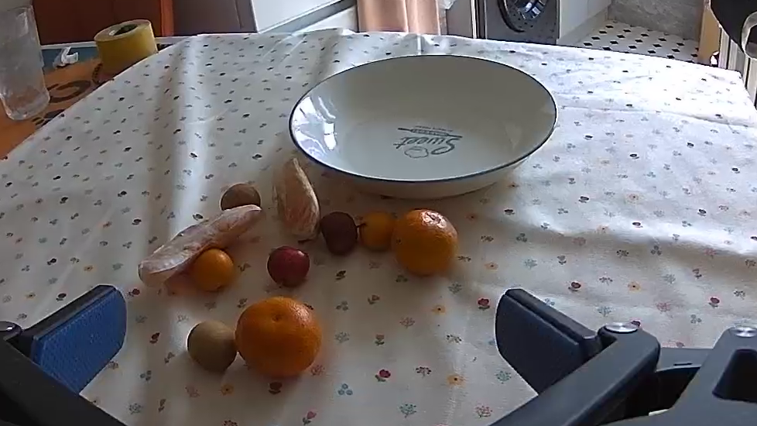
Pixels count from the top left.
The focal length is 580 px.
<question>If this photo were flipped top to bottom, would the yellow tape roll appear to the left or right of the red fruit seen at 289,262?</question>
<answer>left</answer>
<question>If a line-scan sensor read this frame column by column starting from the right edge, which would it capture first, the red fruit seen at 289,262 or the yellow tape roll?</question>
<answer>the red fruit</answer>
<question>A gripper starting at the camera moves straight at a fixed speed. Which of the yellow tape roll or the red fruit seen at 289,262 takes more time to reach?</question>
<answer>the yellow tape roll</answer>
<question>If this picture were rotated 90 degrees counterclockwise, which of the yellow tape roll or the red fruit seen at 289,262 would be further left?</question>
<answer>the yellow tape roll</answer>
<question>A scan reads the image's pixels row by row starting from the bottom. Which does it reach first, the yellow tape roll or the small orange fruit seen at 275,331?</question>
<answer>the small orange fruit</answer>
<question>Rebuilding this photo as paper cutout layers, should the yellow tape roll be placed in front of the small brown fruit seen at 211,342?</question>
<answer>no</answer>
